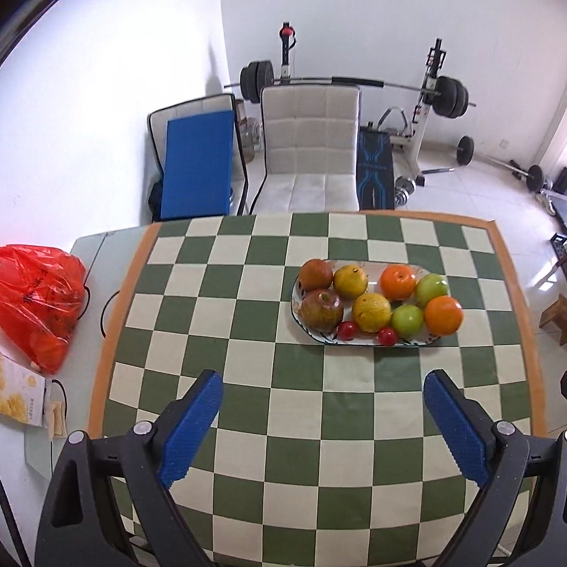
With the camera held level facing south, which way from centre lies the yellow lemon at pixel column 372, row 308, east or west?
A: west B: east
A: west
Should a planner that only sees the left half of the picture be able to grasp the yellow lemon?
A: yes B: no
B: no
